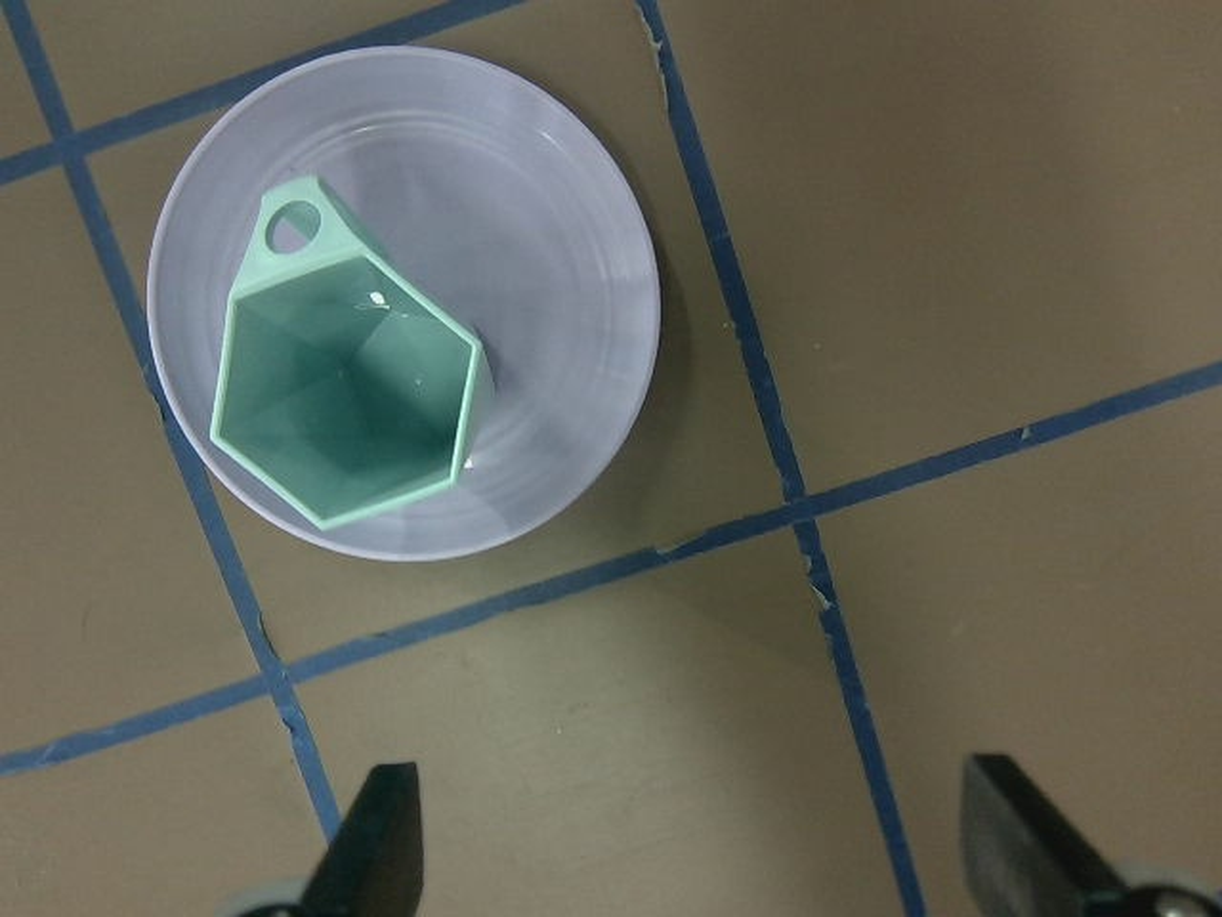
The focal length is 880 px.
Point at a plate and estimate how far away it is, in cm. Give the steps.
Location: (499, 205)
Endpoints: (147, 303), (657, 303)
Apparent span = 657 - 147 = 510 px
True span ≈ 23.1 cm
Depth = focal length * true span / apparent span = 880 * 23.1 / 510 = 39.9 cm
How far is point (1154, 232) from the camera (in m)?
0.412
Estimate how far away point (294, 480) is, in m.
0.313
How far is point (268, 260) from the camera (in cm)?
30.9
